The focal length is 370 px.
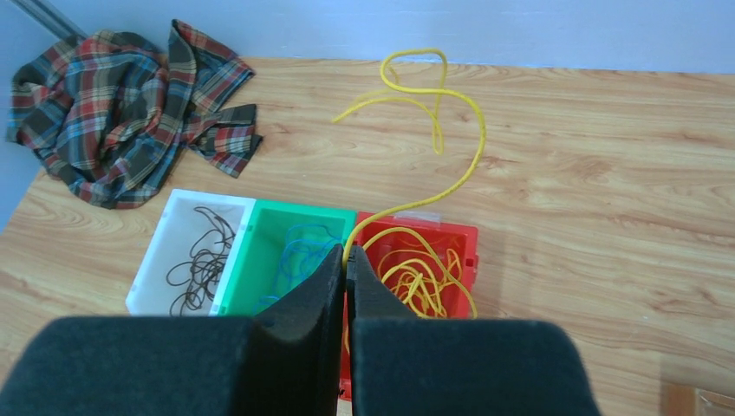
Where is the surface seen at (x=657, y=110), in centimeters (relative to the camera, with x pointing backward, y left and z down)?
(-42.6, -33.9, -11.0)

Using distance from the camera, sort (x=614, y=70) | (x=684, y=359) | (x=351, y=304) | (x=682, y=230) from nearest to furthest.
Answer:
(x=351, y=304) < (x=684, y=359) < (x=682, y=230) < (x=614, y=70)

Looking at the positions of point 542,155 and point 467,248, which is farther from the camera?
point 542,155

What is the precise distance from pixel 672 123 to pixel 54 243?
0.863m

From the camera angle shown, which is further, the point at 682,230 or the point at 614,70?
the point at 614,70

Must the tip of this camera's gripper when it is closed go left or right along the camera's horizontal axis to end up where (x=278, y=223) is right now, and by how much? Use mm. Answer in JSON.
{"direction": "left", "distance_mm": 93}

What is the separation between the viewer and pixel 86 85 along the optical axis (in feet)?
1.920

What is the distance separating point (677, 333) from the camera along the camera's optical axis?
0.343 metres

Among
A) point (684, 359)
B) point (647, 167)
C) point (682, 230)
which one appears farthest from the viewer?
point (647, 167)

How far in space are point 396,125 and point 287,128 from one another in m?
0.164

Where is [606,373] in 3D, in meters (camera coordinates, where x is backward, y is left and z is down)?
(-0.344, -0.226, 0.157)

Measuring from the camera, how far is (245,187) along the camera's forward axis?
20.80 inches

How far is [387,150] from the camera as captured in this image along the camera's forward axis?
49.5cm

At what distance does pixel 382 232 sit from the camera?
1.296 feet

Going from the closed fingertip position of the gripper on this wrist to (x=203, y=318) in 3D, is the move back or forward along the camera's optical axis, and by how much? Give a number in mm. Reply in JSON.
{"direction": "back", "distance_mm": 115}

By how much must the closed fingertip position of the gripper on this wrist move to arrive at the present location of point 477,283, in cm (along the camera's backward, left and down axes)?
(-25.4, -12.8, 6.5)

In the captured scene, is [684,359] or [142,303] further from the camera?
[142,303]

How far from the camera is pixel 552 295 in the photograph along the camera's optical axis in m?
0.381

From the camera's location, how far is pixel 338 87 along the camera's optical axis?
1.827 feet

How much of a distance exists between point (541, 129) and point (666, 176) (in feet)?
0.449

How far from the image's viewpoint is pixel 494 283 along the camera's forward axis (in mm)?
399

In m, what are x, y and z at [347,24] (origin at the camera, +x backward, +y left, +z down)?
(-0.509, 0.022, -0.249)

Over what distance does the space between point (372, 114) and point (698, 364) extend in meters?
0.438

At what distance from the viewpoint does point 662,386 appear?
0.331 meters

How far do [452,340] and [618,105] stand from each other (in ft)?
1.707

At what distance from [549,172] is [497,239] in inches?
4.06

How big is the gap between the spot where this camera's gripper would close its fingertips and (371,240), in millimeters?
256
